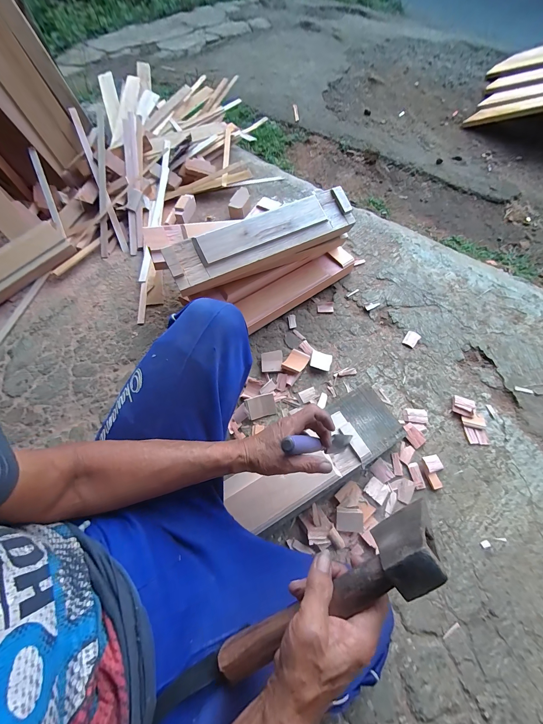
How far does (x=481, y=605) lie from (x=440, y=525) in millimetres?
139

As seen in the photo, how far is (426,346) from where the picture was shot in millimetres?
772

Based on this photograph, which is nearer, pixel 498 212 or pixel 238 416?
pixel 238 416

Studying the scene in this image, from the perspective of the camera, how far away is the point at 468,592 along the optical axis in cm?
53.4

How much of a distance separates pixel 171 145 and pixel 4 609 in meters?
1.36

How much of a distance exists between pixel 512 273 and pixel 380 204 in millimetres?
571

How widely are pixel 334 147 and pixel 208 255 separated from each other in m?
1.21

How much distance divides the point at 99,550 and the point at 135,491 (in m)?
0.07

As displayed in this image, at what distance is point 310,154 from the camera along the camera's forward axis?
53.76 inches

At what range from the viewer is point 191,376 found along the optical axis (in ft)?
1.34

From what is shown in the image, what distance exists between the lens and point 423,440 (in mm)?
660

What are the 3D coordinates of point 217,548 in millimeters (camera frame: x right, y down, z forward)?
(-79, 273, 400)

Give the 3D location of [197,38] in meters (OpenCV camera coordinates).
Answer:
(-0.509, -2.210, 1.869)

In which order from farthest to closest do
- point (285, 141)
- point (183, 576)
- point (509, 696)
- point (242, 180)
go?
point (285, 141)
point (242, 180)
point (509, 696)
point (183, 576)

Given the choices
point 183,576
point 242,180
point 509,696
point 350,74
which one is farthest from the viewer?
point 350,74

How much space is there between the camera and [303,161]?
4.388ft

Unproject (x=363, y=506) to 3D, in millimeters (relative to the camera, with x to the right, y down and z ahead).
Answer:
(199, 313, 592)

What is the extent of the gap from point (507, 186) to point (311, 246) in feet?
3.86

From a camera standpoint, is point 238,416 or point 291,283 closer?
point 238,416

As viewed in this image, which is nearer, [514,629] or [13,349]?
[514,629]

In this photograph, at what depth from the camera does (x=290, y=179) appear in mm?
1141

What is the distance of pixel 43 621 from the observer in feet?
0.67

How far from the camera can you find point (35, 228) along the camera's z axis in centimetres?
85.7
